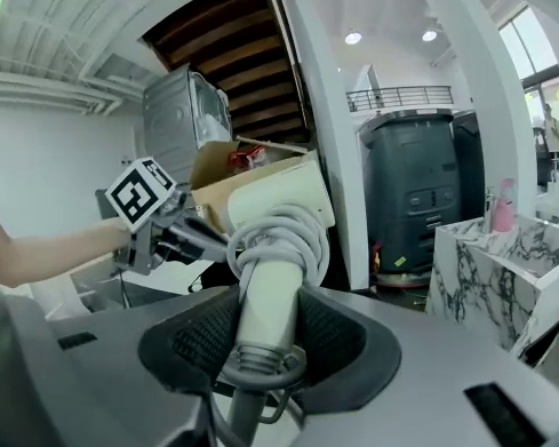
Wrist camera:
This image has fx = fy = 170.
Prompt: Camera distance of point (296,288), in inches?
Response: 4.0 in

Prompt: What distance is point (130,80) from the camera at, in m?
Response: 1.214 m

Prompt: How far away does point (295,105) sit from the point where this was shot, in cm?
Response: 186.1 cm

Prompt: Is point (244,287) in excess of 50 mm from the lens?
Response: yep

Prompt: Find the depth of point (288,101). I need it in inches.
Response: 72.9 in

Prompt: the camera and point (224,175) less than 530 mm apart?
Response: nope

